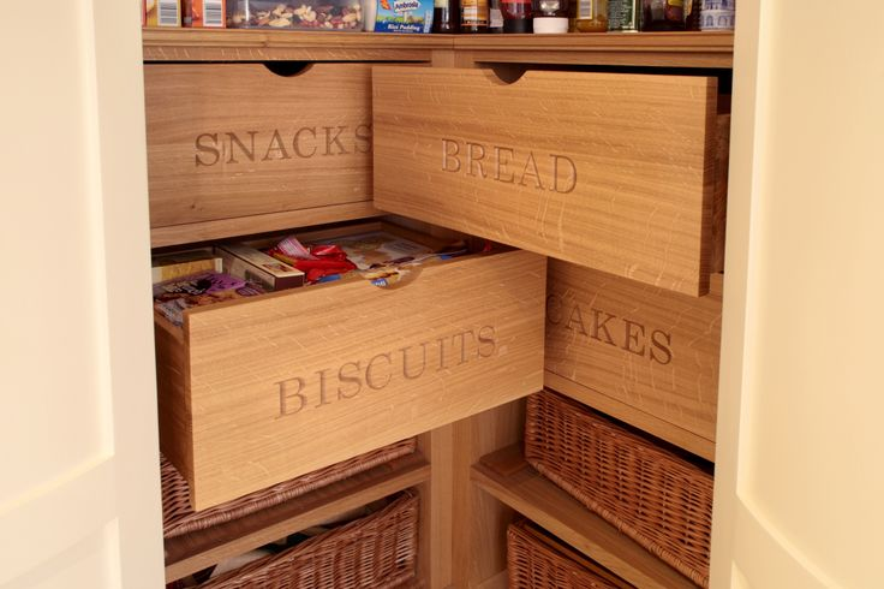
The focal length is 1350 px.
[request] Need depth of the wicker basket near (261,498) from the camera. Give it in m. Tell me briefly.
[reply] The wicker basket near (261,498) sits about 1.81 metres away.
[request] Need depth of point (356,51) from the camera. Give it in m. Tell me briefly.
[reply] Point (356,51) sits about 1.68 metres away.
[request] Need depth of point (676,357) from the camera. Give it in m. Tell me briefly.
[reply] Point (676,357) sits about 1.55 metres away.
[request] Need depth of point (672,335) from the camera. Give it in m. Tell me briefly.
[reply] Point (672,335) sits about 1.55 metres away.
